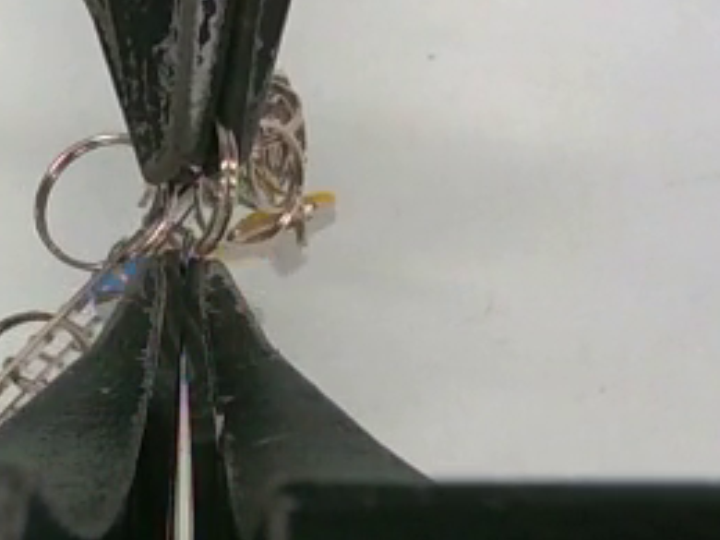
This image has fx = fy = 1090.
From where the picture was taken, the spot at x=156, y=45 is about 15.0 cm away.
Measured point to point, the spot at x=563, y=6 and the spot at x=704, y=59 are 7.3 cm apart.
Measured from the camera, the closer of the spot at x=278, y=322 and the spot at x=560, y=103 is the spot at x=278, y=322.
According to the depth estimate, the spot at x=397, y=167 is 43.4 cm from the camera.
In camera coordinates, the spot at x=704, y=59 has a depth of 51.3 cm.
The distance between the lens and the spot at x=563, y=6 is 48.9 cm.
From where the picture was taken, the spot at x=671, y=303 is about 47.0 cm away.
